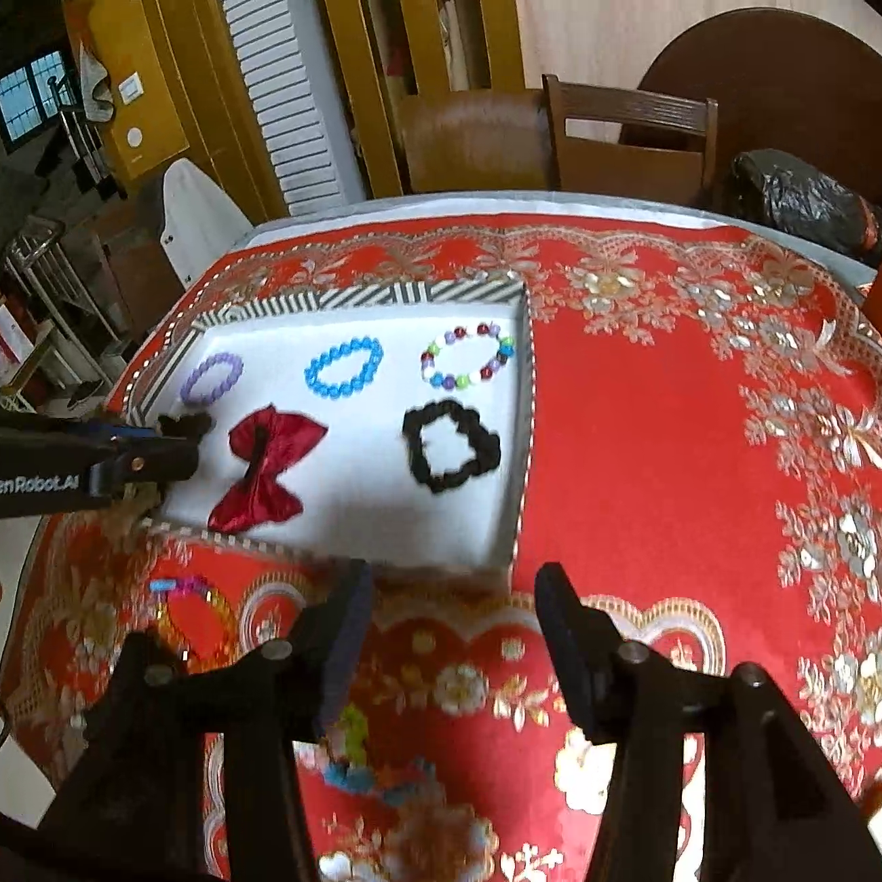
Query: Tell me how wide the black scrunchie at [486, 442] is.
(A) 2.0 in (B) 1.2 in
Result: A
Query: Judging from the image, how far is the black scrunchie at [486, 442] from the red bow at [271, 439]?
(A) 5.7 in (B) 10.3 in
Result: A
